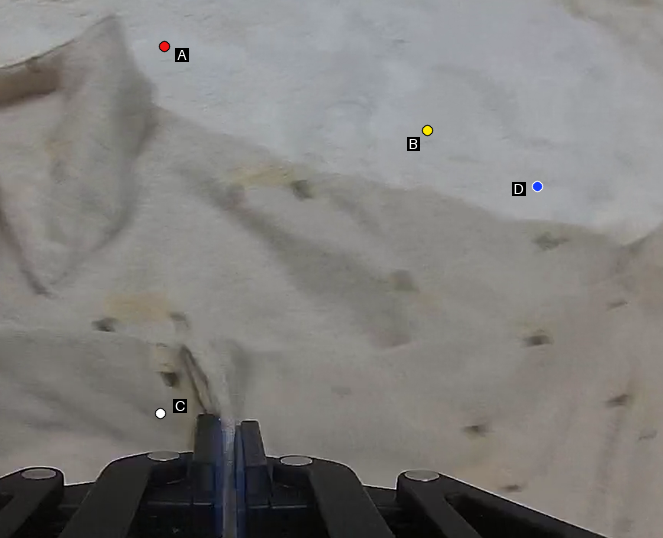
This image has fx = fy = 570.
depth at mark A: 31.1 cm
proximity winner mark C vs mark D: mark C
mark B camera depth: 34.5 cm
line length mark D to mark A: 24.2 cm
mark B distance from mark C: 25.7 cm
